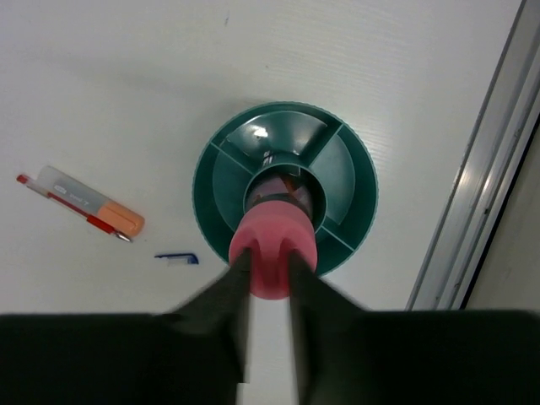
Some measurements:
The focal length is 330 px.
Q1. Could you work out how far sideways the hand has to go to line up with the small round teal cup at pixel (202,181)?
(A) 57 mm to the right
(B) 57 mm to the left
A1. (B)

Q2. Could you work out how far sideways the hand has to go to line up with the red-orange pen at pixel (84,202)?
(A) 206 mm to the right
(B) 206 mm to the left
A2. (B)

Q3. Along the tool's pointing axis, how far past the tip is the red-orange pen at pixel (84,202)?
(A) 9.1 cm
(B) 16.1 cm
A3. (B)

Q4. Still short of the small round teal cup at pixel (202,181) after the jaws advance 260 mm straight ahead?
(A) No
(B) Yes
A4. (A)

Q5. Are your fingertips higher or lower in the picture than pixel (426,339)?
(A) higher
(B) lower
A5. (A)

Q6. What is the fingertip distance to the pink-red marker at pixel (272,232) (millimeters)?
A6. 13 mm

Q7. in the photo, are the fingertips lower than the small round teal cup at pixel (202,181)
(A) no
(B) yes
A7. (B)

